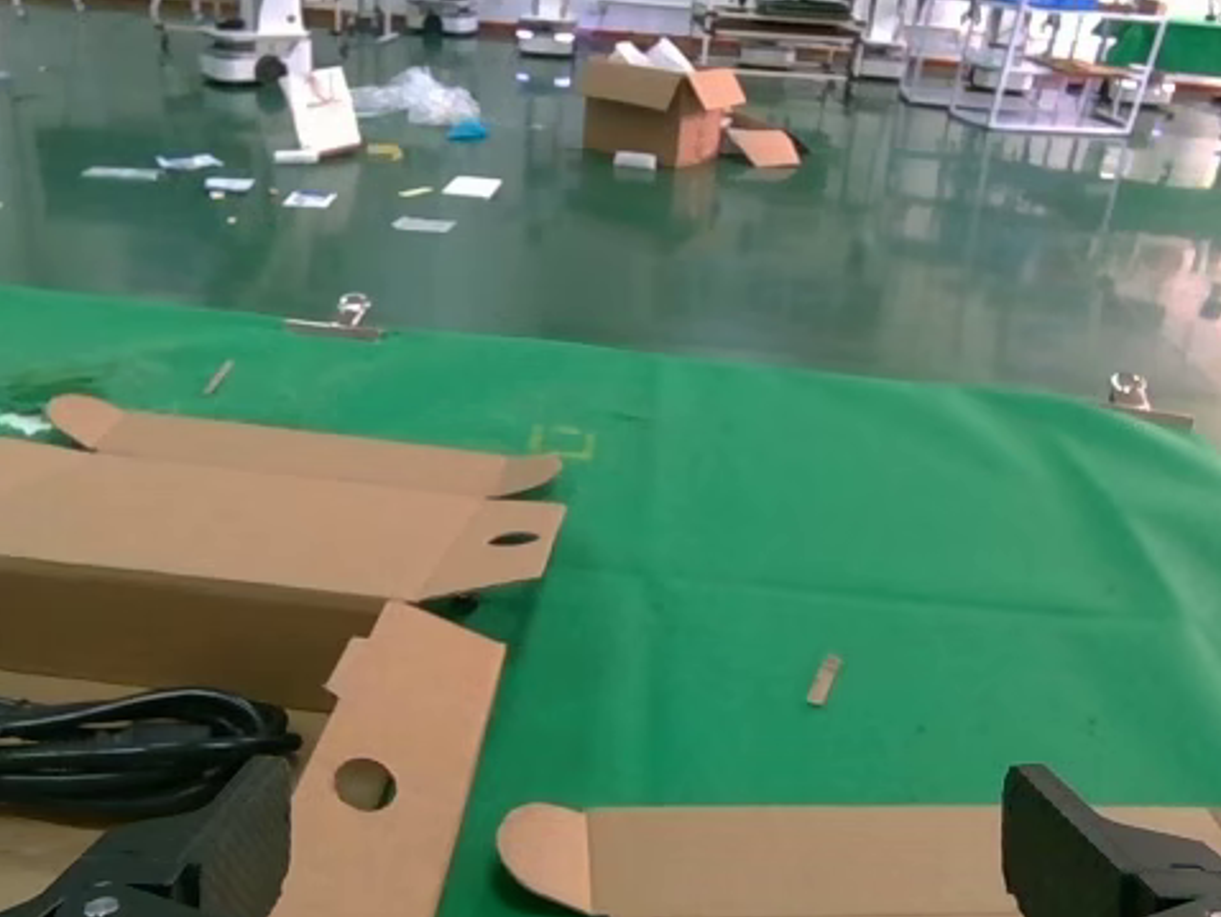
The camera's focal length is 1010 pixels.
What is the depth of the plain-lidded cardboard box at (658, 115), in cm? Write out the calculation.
Physical size ≈ 53.0 cm
Opposite edges: (585, 109), (720, 121)
Apparent size = √((720 − 585)² + (121 − 109)²) = 136 px
Depth = focal length × physical size / apparent size = 1010 × 53.0 / 136 = 393.6 cm
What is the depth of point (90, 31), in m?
4.775
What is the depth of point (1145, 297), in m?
2.940
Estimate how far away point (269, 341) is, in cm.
72.5
